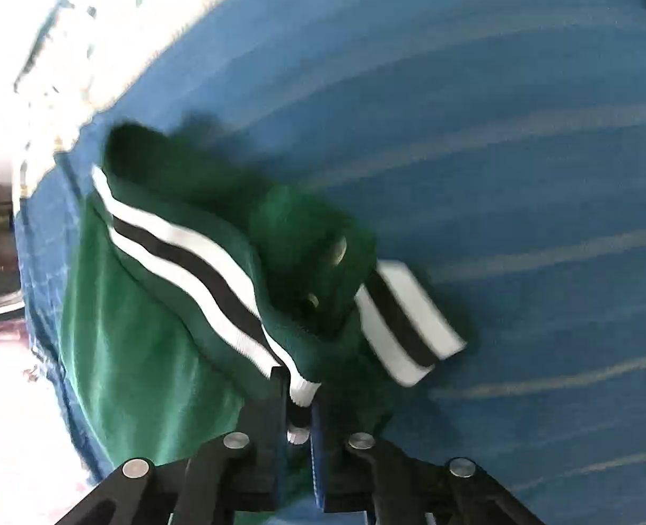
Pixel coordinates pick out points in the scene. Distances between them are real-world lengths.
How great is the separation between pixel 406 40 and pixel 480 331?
0.20 meters

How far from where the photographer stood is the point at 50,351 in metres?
0.60

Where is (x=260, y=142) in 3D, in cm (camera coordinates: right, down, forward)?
(-4.7, -9.4, 23.9)

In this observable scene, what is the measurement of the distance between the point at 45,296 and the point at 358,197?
31.47 inches

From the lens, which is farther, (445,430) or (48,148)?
(48,148)

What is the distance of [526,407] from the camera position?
0.517ft

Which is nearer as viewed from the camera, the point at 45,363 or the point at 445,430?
the point at 445,430

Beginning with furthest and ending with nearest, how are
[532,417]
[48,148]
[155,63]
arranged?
[48,148] → [155,63] → [532,417]

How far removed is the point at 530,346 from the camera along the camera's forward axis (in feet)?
0.52

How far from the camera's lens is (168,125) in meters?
0.29

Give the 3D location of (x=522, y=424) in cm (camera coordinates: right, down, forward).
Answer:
(12.8, 9.8, 15.9)

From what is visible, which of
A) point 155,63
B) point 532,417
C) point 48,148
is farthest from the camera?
point 48,148

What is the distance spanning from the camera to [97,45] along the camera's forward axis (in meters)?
0.39

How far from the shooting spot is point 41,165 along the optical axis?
0.56 metres

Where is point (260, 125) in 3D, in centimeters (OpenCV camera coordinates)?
(-4.8, -10.9, 23.9)

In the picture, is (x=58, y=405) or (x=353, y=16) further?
(x=58, y=405)

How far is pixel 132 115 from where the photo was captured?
329mm

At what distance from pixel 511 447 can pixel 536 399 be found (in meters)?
0.04

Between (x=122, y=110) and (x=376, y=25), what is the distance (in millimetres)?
347

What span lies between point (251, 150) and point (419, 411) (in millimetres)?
226

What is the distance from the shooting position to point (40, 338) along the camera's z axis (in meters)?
0.62

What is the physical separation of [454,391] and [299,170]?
18.1 cm

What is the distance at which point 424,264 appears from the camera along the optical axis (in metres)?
0.19
